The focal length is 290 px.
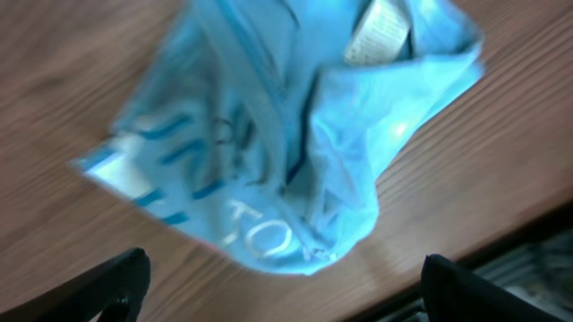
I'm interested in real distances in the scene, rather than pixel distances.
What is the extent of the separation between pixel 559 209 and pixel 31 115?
0.477 metres

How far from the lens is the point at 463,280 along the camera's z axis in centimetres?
7.5

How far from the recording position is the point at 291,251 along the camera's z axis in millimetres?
214

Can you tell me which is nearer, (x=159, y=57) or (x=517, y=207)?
(x=159, y=57)

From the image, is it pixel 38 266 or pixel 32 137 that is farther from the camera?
pixel 38 266

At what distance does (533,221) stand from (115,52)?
415mm

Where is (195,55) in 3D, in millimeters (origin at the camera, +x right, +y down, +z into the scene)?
(-58, -67, 182)

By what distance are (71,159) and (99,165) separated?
58mm

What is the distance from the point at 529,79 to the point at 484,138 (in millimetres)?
55

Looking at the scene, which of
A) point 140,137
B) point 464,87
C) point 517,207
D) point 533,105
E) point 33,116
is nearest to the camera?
point 140,137

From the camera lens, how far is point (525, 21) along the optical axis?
0.693 feet

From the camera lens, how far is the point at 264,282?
291 mm

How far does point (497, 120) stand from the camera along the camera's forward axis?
24.6cm

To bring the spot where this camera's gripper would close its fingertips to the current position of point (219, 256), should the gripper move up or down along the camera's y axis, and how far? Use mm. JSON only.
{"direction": "down", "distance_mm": 53}

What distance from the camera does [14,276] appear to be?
0.795 feet

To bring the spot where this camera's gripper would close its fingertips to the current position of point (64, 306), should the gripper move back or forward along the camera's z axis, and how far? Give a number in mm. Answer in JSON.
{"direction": "back", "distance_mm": 35}

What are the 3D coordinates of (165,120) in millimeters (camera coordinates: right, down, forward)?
(-71, -24, 169)

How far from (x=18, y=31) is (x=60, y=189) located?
10.7 centimetres

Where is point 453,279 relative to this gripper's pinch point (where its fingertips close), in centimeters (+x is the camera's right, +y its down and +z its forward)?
(4.6, -0.2, -1.7)

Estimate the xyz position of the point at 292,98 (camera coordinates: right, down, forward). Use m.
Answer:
(0.003, -0.038, 0.177)

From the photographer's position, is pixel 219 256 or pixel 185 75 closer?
pixel 185 75

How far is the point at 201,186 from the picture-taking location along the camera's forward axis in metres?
0.188

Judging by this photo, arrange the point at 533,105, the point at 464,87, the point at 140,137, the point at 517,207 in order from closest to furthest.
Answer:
the point at 140,137, the point at 464,87, the point at 533,105, the point at 517,207

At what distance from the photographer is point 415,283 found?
32.7cm

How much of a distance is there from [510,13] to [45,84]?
319 mm

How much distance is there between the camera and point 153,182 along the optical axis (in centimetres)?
17.9

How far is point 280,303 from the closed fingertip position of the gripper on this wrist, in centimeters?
24.5
